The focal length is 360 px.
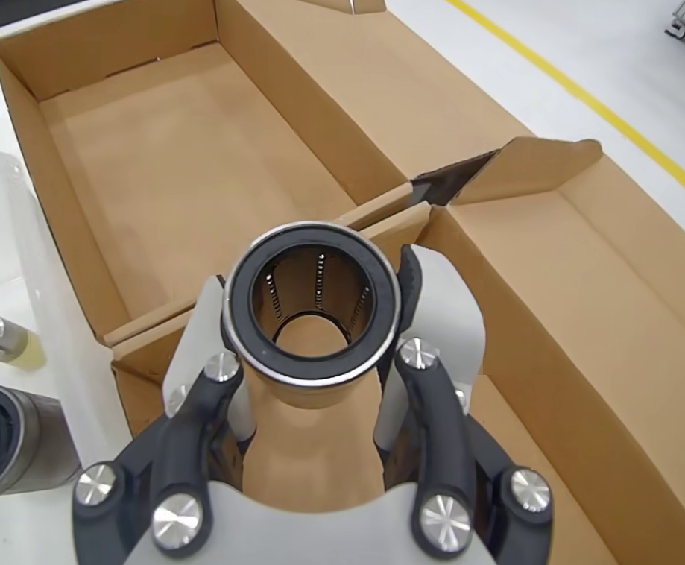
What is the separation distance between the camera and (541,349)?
8.46 inches

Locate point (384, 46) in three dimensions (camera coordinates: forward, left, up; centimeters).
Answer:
(41.7, -4.9, 28.3)

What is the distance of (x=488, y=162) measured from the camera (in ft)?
0.77

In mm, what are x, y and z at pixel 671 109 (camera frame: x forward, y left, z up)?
(1516, -1477, 771)

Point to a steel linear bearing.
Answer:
(309,304)

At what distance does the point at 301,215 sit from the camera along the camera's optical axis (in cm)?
30.3

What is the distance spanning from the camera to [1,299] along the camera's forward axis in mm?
249

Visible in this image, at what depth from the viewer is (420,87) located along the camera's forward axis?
37.2 centimetres

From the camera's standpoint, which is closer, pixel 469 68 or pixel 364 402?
pixel 364 402

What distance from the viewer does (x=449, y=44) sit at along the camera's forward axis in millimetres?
1494

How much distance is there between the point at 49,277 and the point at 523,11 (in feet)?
7.64

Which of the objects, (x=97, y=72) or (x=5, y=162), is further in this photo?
(x=97, y=72)

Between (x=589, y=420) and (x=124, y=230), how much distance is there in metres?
0.35

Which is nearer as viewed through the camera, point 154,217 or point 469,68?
point 154,217

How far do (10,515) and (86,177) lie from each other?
10.14 inches

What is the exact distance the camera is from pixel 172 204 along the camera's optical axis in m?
0.30

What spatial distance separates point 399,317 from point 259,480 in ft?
0.57

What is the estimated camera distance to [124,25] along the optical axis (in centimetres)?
32.5
